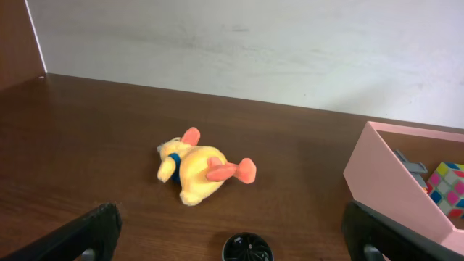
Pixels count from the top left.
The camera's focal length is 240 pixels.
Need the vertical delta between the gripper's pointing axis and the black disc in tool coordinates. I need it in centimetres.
Down 14.2cm
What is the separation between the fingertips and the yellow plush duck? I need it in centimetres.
Approximately 20.9cm
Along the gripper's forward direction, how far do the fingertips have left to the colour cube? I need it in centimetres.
Approximately 20.6cm
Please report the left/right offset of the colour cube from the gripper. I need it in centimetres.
Right 31.5cm
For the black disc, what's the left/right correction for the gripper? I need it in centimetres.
Right 1.6cm
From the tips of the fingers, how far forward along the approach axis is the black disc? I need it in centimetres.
Approximately 9.4cm
